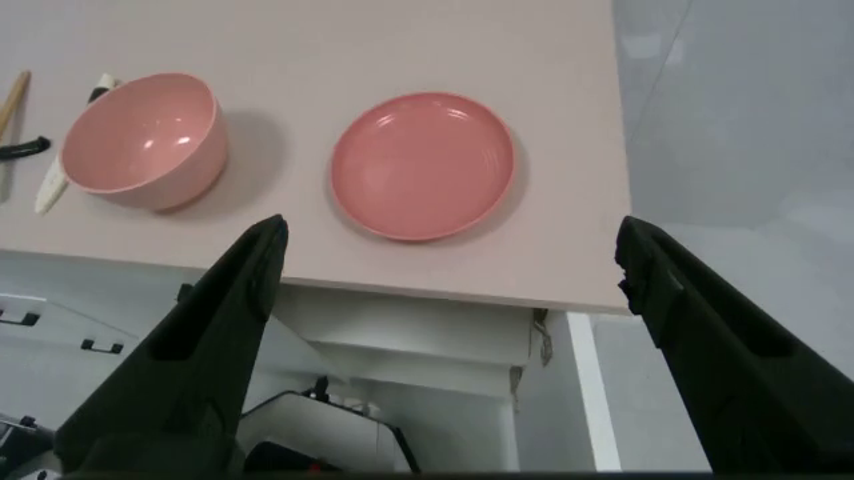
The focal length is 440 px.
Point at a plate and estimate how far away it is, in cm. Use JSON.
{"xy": [420, 163], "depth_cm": 42.2}
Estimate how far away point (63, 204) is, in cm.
46.4
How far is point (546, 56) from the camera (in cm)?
46.7
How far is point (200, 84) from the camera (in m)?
0.413
